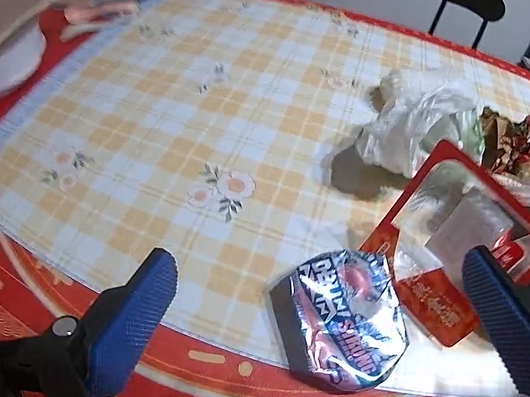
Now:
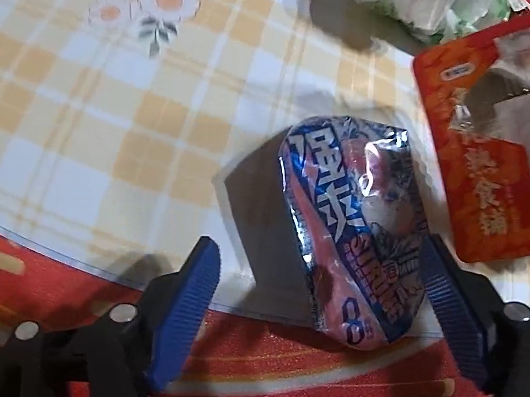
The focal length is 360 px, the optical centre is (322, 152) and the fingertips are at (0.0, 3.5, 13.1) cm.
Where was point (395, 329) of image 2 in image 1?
[369, 380]
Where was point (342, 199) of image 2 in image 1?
[335, 300]
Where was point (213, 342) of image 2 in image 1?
[252, 377]
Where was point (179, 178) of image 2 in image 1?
[243, 290]
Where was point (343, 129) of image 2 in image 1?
[339, 259]
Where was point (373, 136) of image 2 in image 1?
[359, 261]
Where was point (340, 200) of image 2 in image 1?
[334, 300]
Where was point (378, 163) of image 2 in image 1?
[362, 277]
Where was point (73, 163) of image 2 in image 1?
[183, 281]
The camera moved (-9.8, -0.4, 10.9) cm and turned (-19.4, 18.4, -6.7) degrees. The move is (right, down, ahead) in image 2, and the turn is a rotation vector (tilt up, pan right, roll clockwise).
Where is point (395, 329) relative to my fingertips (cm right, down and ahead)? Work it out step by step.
In image 1: (369, 380)
Lens distortion: large, but it mostly cancels out here
Corrected for the turn = (369, 380) rotated by (19.4, -18.4, 6.7) degrees = (236, 234)
Disparity in x = 236 - 395 = -159 px
Pixels from centre = 236 - 322 = -86 px
Depth = (focal length * move right - pixels from centre * move ahead) / disparity = (360 * (-9.8) - (-86) * 10.9) / (-159) = (-3528 - (-937.4)) / (-159) = -2590.6 / (-159) = 16.3 cm
Right of the camera: about 3.7 cm
Down from the camera: about 9.0 cm
Offset = (right, down, depth) - fingertips = (3.7, 9.0, 16.3) - (0.0, 3.5, 13.1) = (3.7, 5.5, 3.2) cm
Between the fingers? no
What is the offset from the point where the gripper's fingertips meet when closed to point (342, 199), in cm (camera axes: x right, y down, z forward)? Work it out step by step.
In image 1: (335, 300)
Lens distortion: small
Corrected for the turn = (335, 300) rotated by (19.4, -18.4, 6.7) degrees = (209, 167)
Disparity in x = 209 - 342 = -133 px
Pixels from centre = 209 - 322 = -113 px
Depth = (focal length * move right - pixels from centre * move ahead) / disparity = (360 * (-9.8) - (-113) * 10.9) / (-133) = (-3528 - (-1231.7)) / (-133) = -2296.3 / (-133) = 17.3 cm
Right of the camera = (x - centre x) * depth / focal length = (342 - 322) * 17.3 / 360 = 1.0 cm
Down from the camera = (y - centre y) * depth / focal length = (199 - 152) * 17.3 / 360 = 2.3 cm
Offset = (right, down, depth) - fingertips = (1.0, 2.3, 17.3) - (0.0, 3.5, 13.1) = (1.0, -1.2, 4.2) cm
Between the fingers? no
